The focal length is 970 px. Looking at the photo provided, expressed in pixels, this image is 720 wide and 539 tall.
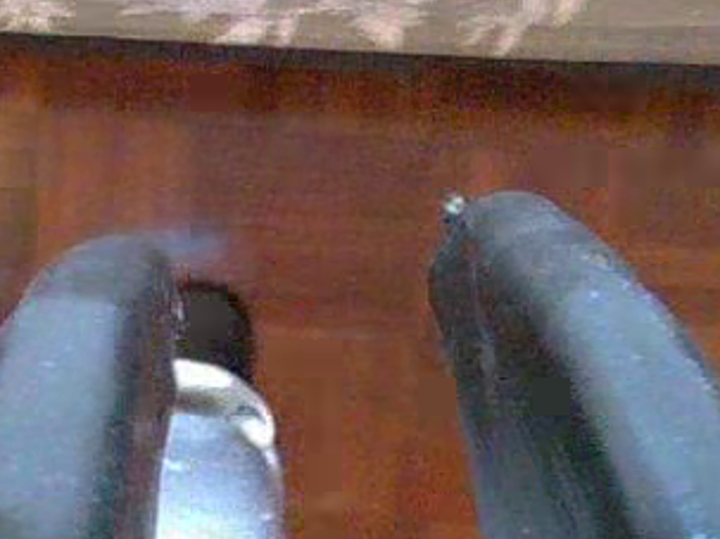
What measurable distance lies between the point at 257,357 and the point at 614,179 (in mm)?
279

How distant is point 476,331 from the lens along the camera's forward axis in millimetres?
87

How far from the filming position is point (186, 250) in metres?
0.648

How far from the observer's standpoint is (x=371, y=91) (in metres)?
0.657

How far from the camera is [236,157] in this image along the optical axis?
652 mm

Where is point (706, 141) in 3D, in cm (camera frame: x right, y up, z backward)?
(23.8, 8.7, -69.5)

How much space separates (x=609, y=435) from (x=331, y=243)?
607 mm

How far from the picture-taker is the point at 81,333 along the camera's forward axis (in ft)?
0.224

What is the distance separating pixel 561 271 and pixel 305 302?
59.8 cm

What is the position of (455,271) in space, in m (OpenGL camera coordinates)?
(0.009, 0.000, -0.094)

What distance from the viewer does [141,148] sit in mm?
641

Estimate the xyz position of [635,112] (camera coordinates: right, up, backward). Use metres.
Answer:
(0.186, 0.106, -0.685)

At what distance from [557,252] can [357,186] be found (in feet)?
1.930

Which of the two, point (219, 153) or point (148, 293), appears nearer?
point (148, 293)

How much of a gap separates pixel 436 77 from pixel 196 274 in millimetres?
211

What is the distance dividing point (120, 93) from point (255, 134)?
0.094 meters

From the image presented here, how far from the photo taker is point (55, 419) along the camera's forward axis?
0.060 meters

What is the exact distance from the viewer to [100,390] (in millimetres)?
64

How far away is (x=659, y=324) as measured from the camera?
0.072 meters
